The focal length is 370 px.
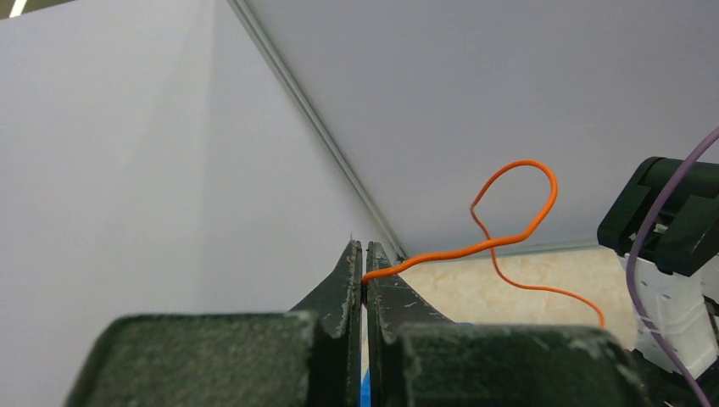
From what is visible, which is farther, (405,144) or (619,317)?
(405,144)

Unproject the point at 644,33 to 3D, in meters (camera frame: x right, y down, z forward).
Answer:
(0.475, -0.289, 0.615)

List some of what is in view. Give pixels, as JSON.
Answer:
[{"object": "orange cable", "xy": [517, 199]}]

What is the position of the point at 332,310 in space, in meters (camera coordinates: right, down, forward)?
(-0.007, 0.024, 0.080)

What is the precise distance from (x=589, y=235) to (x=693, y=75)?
40.7cm

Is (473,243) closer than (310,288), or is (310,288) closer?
(310,288)

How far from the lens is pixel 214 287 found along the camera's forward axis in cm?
71.6

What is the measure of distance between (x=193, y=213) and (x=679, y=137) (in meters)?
0.948

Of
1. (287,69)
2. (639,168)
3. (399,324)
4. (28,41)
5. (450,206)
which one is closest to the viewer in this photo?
(399,324)

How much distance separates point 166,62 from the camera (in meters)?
0.716

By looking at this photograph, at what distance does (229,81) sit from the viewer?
0.825 metres

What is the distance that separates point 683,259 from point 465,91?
0.558 meters

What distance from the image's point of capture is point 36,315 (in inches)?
19.97

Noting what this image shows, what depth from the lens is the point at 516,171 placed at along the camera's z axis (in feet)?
2.868

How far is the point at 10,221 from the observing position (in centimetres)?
50.2

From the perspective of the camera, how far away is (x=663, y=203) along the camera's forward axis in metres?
0.368

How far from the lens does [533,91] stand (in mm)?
746

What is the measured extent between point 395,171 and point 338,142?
180 millimetres
